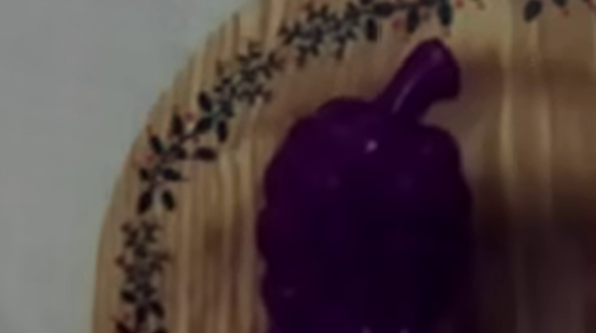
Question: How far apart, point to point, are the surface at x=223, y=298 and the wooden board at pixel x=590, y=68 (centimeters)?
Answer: 16.3 cm.

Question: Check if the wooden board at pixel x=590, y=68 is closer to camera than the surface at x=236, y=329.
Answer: Yep.

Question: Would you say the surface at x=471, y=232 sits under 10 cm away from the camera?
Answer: Nope.

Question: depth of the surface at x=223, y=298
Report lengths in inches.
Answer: 12.6 in.

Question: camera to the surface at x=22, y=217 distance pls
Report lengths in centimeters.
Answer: 37.1 cm.

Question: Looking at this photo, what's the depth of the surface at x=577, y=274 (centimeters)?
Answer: 27.0 cm.

